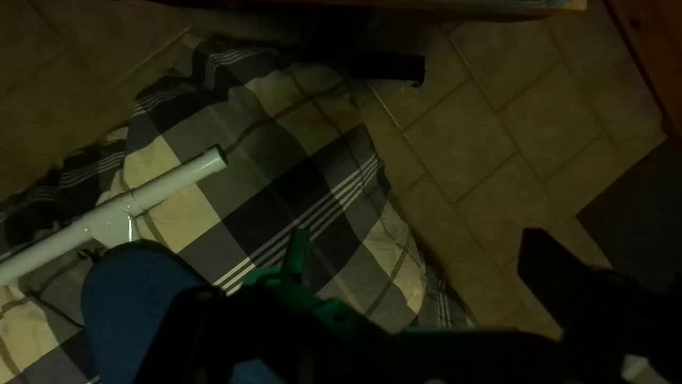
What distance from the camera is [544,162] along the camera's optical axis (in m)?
1.403

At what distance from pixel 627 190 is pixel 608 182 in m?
0.066

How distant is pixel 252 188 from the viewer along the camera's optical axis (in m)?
0.540

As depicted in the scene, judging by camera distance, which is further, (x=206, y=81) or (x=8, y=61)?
(x=8, y=61)

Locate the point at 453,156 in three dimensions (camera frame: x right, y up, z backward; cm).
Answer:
(38.1, 13.1, -135.3)

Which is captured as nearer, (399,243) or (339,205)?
(339,205)

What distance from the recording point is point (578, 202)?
1.449 m

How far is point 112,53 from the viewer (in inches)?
45.83

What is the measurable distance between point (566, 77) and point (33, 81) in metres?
1.700

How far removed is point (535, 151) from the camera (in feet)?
4.568

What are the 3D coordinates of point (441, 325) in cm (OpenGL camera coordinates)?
(16.7, -22.3, -66.6)

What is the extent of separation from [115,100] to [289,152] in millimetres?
898

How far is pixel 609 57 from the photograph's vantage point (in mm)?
1374

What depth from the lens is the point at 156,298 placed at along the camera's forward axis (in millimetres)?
498

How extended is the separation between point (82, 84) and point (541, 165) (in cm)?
152.0

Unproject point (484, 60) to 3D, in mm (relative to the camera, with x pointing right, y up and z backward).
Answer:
(476, 450, -1317)

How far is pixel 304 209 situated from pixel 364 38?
34.63 inches

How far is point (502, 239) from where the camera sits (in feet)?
4.668

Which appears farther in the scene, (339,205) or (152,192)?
(339,205)

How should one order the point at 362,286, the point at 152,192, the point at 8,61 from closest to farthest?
1. the point at 152,192
2. the point at 362,286
3. the point at 8,61

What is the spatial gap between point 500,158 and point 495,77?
278 millimetres

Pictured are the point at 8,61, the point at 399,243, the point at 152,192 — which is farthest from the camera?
the point at 8,61

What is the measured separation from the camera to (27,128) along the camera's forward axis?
45.55 inches
